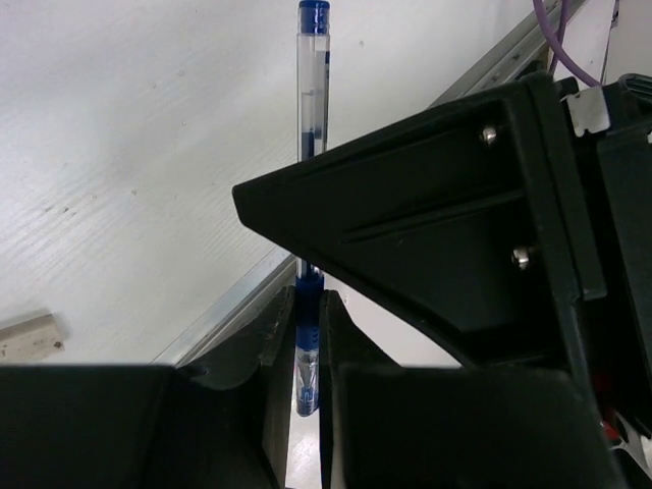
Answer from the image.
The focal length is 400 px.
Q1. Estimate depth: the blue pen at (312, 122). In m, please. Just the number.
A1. 0.117

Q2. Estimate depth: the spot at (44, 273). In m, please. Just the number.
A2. 0.209

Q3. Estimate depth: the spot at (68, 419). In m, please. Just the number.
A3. 0.032

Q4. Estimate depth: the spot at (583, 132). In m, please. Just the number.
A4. 0.101

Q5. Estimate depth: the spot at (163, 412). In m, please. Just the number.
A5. 0.039

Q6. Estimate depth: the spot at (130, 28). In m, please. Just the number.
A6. 0.191

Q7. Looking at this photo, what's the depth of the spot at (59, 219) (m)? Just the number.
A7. 0.203

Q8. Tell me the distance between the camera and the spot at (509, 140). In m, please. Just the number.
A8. 0.093

